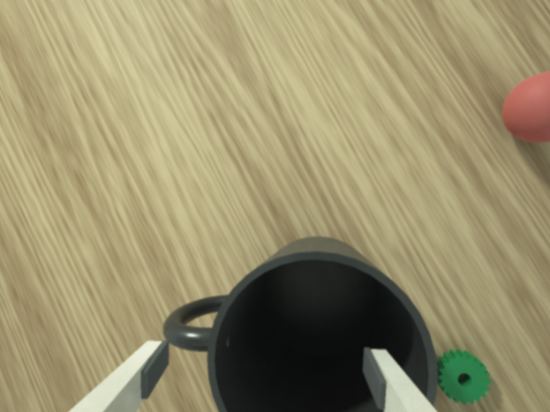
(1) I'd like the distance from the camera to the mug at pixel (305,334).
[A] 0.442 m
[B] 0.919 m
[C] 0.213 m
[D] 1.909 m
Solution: [C] 0.213 m
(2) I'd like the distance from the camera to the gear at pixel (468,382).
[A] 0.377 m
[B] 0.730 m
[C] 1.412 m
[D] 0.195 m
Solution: [D] 0.195 m
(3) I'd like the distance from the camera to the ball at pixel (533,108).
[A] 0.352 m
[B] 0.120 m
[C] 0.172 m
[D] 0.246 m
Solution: [C] 0.172 m
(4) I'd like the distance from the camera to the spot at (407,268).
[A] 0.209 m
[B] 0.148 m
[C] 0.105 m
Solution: [A] 0.209 m
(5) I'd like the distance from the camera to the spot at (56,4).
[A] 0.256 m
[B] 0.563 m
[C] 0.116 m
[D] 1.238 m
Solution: [A] 0.256 m
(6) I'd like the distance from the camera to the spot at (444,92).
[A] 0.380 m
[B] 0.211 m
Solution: [B] 0.211 m
